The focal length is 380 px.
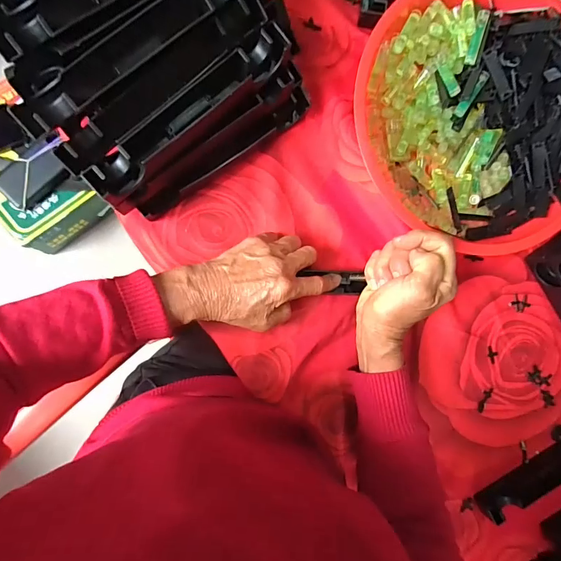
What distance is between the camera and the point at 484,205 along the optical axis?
394mm

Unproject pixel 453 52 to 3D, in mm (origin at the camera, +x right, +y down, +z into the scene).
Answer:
(164, -213, 378)

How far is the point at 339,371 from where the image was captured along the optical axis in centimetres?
40.8

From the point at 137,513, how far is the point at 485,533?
443 mm

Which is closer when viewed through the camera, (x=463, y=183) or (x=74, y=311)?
(x=74, y=311)

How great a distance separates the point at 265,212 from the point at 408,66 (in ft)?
0.628

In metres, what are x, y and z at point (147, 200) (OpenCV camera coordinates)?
(-0.124, -0.072, 0.366)

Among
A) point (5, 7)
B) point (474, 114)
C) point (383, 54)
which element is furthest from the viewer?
point (474, 114)

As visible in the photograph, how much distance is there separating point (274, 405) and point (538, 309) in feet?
1.073

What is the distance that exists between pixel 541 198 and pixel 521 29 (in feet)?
0.507

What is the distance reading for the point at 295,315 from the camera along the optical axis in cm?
40.9

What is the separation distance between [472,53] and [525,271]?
234mm

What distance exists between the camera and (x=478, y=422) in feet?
1.409

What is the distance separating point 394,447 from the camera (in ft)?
1.092

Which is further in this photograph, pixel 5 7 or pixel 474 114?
pixel 474 114

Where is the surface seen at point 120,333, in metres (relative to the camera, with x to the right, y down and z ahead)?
(-0.129, 0.044, 0.307)

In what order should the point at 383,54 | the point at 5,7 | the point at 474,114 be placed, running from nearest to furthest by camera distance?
the point at 5,7
the point at 383,54
the point at 474,114

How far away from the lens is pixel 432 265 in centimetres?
31.2

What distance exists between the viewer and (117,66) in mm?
297

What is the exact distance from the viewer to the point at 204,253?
1.318 ft

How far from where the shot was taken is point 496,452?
0.431 m
